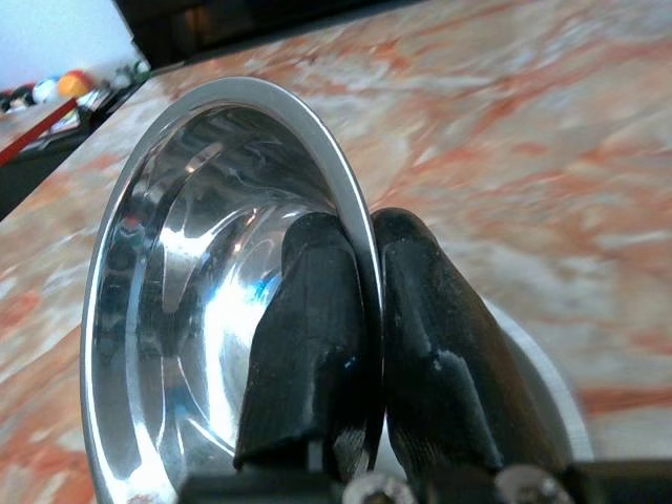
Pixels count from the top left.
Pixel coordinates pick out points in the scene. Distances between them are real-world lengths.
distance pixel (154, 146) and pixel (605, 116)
36.0 cm.

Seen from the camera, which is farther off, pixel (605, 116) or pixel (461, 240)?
Pixel (605, 116).

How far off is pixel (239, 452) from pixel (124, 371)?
12.3 cm.

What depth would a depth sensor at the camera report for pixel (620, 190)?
28.3 cm.

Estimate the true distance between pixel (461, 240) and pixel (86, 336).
22.5 cm.

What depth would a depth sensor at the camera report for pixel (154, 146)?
14.2 cm.

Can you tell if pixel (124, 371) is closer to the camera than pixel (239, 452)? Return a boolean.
False

